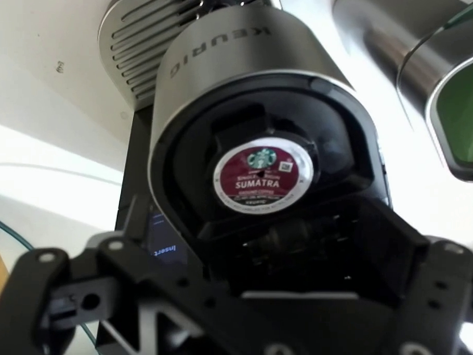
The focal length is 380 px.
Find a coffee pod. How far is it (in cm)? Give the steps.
Position in the image: (262, 181)
Opposite edges: (216, 193), (311, 159)
Apparent size = sqrt((311 - 216)^2 + (193 - 159)^2) = 101 px
Physical size ≈ 5.1 cm
Depth = focal length * physical size / apparent size = 380 * 5.1 / 101 = 19.2 cm
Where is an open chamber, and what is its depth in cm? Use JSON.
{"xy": [331, 137], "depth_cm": 19.4}
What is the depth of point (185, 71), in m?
0.195
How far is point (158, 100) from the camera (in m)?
0.213
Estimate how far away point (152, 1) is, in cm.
38.4
